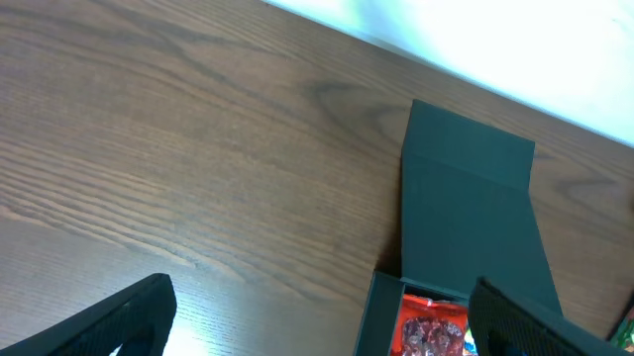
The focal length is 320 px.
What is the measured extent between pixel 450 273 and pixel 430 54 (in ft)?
1.008

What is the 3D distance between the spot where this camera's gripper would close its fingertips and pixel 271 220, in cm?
30.4

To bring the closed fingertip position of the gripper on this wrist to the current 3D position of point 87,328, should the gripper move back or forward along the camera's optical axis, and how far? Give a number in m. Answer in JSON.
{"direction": "back", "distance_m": 0.032}

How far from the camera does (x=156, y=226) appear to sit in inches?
14.50

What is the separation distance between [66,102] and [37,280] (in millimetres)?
200

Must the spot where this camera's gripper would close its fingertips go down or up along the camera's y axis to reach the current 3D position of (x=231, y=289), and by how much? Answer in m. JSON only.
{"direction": "down", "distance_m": 0.095}

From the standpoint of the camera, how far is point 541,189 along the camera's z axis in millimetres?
471

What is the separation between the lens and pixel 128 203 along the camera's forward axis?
36.7 cm

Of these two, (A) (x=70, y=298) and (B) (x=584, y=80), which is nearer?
(A) (x=70, y=298)

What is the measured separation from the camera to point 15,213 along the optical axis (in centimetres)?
34.4

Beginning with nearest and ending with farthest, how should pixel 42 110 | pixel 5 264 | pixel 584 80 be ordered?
pixel 5 264 < pixel 42 110 < pixel 584 80

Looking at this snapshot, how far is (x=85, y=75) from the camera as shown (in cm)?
37.8

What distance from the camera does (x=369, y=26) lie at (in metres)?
0.444

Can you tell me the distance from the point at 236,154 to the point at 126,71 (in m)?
0.166

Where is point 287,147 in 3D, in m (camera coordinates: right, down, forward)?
(-0.041, -0.039, 0.410)

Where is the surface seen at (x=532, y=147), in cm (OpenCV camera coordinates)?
(31.9, -4.6, 47.8)

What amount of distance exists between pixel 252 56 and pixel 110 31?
0.566 ft

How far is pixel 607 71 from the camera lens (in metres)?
0.410

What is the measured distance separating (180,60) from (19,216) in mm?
248

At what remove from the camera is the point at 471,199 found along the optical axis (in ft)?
1.386

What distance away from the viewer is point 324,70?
1.427 feet

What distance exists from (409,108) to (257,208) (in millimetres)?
250

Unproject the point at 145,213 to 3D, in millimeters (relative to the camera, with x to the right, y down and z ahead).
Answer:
(-201, 40, 368)

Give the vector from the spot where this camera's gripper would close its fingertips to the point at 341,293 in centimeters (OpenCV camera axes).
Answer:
(2.7, 10.8, 30.1)

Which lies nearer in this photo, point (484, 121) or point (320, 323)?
point (320, 323)

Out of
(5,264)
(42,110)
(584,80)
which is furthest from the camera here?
(584,80)

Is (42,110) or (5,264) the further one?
(42,110)
